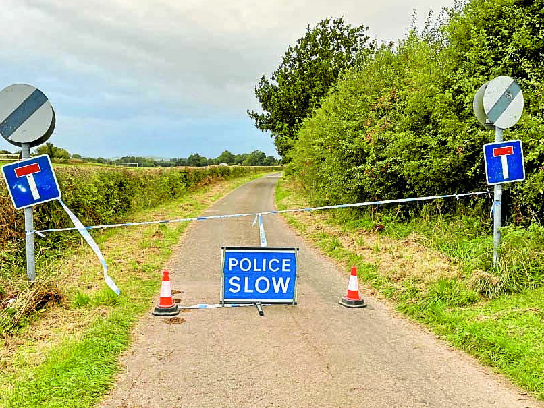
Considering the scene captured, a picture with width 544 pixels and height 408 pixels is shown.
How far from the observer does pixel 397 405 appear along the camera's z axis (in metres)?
3.51

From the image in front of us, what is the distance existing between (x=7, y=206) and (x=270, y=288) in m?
4.58

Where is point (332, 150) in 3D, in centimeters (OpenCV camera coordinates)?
(185, -164, 1379)

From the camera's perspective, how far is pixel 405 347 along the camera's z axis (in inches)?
187

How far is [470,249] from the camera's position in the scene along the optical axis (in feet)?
23.6

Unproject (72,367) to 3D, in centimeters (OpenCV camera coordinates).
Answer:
(-178, 146, 395)

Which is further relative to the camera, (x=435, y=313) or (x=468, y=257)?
(x=468, y=257)

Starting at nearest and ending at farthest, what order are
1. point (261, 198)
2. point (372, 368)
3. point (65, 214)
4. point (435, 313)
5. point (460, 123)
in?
point (372, 368), point (435, 313), point (460, 123), point (65, 214), point (261, 198)

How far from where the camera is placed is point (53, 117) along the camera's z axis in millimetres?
5457

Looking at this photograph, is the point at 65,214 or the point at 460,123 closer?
the point at 460,123

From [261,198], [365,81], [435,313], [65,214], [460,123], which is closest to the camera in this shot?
[435,313]

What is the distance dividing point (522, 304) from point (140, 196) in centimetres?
1451

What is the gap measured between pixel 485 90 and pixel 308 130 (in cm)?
1462

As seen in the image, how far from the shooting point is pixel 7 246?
267 inches

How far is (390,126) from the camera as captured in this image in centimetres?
1053

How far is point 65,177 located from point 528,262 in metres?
9.42

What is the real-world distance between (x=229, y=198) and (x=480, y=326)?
20.9 metres

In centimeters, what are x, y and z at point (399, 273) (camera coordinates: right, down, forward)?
(205, 112, 723)

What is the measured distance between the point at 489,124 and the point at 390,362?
3674mm

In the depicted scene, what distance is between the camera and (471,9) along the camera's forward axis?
856cm

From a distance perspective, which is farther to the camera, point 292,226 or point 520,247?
point 292,226

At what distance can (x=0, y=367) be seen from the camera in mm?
4040

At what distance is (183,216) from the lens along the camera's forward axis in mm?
16194
